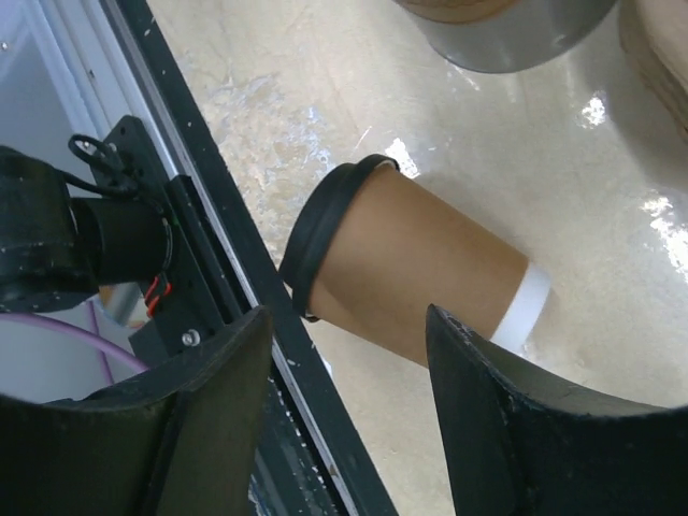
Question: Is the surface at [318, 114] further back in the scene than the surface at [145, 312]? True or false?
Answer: False

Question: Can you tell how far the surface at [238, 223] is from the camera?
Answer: 318 mm

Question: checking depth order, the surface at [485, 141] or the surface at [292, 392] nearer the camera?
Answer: The surface at [485, 141]

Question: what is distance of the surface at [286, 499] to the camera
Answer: 303 mm

